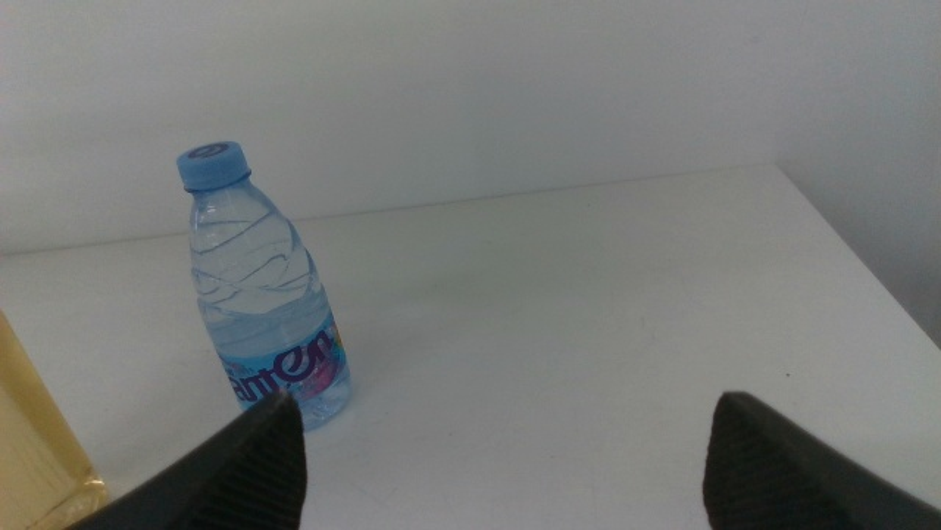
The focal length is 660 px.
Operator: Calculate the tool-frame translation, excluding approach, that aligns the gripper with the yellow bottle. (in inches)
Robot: 8.6 inches to the left, 6.0 inches down
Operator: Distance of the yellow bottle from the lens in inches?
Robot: 13.4 inches
